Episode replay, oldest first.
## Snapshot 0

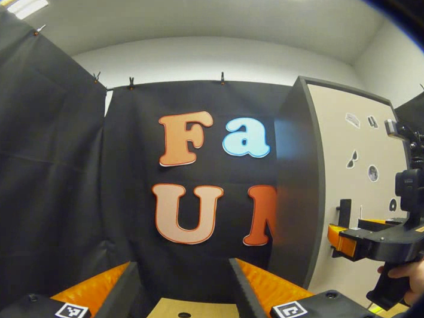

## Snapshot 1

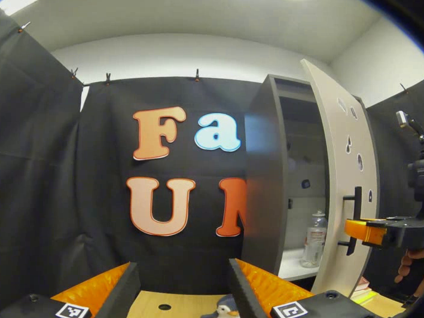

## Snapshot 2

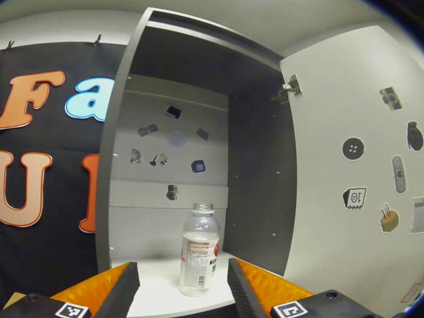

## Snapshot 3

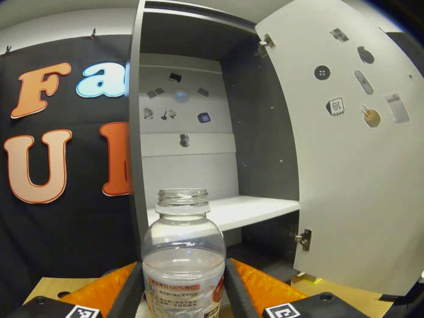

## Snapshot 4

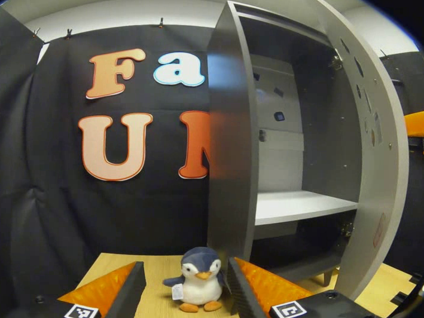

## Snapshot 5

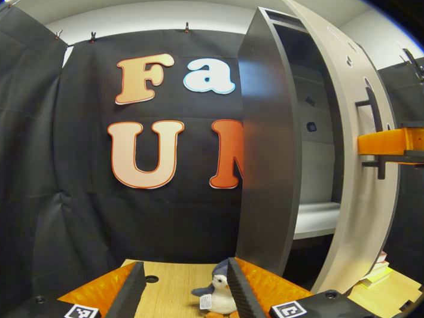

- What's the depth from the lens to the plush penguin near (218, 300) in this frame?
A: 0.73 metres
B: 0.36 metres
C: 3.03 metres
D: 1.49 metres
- B
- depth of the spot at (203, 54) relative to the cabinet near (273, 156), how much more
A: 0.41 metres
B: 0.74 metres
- A
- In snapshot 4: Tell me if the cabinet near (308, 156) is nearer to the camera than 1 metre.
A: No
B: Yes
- B
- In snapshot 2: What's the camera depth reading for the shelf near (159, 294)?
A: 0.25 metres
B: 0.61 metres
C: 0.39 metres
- A
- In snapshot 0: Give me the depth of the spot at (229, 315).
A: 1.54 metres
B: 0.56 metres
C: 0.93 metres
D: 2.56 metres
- B
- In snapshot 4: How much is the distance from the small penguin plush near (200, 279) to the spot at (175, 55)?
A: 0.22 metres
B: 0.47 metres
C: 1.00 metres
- C
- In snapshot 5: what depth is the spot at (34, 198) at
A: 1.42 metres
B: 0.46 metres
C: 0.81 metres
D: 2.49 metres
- B
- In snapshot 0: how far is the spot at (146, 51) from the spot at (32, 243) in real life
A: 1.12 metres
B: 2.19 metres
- B
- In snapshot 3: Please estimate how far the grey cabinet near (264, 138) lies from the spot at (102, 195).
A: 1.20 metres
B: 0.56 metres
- B
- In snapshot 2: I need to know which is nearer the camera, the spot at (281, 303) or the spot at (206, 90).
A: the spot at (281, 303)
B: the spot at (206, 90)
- A
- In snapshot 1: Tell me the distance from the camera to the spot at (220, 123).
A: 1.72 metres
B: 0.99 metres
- B
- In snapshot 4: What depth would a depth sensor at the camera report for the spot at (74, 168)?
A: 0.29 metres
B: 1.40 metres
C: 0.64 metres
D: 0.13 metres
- C
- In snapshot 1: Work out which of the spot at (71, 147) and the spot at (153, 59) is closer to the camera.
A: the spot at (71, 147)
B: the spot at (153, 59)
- A
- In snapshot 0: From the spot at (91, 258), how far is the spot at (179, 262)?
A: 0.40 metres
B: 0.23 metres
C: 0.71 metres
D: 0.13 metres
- A
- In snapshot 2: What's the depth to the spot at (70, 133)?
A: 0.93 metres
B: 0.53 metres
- B
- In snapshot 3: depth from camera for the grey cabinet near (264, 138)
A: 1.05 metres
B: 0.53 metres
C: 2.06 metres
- B
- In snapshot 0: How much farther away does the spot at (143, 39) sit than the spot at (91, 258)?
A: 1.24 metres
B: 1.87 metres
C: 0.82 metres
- A
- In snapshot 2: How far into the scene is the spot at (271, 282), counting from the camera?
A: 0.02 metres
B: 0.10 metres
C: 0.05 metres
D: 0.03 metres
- B
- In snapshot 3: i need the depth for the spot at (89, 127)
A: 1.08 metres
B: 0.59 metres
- B
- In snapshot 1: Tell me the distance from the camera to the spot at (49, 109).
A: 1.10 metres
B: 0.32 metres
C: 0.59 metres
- C
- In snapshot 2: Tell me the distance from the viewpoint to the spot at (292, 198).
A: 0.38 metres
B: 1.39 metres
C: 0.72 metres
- A
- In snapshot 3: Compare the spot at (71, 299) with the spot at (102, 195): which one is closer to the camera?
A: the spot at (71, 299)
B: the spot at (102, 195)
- A
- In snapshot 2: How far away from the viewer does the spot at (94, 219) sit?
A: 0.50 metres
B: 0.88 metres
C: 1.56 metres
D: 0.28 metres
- A
